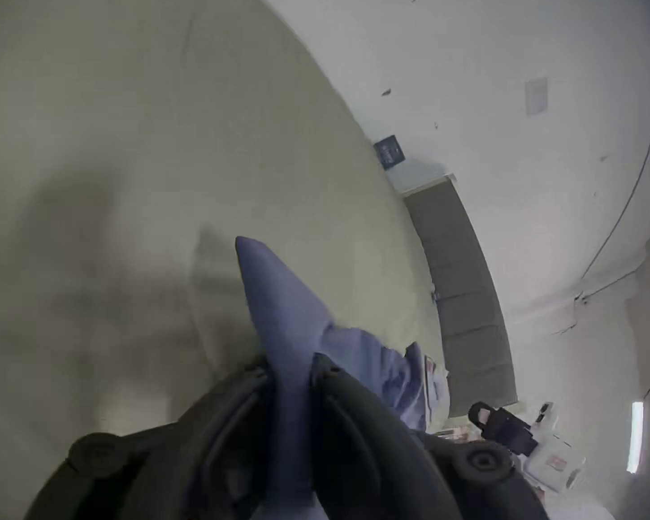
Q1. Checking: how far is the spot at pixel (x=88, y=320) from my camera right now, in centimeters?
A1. 7.4 cm

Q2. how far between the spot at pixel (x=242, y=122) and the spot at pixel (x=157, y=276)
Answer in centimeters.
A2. 17.6 cm

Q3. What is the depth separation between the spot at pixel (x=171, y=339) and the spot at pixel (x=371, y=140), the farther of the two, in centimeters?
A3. 103.6 cm

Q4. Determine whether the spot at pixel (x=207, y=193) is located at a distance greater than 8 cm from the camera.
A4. Yep

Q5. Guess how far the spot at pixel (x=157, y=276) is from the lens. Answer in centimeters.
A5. 11.0 cm

